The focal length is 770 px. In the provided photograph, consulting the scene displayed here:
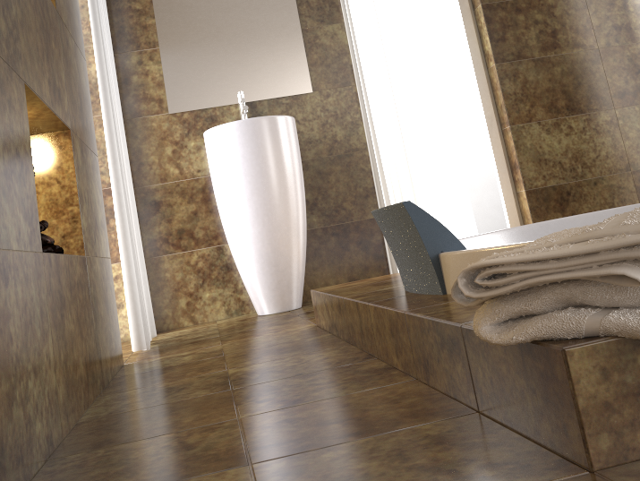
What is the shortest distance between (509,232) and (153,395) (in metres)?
1.38

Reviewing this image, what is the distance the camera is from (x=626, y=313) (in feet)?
2.86

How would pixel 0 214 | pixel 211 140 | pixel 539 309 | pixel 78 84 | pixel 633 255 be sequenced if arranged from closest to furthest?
pixel 633 255
pixel 539 309
pixel 0 214
pixel 78 84
pixel 211 140

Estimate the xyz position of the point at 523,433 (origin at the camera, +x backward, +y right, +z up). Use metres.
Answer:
(-1.03, 0.25, -0.23)

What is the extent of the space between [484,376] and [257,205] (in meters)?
2.54

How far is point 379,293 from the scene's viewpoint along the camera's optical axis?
6.84 ft

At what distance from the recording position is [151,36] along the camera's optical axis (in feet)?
13.0

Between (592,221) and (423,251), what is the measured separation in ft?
4.40

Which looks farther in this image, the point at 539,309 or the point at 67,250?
the point at 67,250

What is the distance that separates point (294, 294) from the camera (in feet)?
12.2

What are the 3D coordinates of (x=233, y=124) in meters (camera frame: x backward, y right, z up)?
(-3.59, -0.41, 0.54)

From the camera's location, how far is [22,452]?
127 centimetres

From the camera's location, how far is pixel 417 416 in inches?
48.5

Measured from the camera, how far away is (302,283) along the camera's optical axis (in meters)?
3.77

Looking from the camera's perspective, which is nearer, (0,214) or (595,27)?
(0,214)

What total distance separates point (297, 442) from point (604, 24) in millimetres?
3866

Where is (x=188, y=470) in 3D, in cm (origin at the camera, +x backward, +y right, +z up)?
(-117, -19, -32)

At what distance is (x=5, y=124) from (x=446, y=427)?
2.95 feet

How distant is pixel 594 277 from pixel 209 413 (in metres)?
0.91

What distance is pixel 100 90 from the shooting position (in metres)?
2.89

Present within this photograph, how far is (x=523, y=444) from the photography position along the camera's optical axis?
100 centimetres

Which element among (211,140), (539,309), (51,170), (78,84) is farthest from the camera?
(211,140)

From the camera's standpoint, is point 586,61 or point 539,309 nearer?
point 539,309
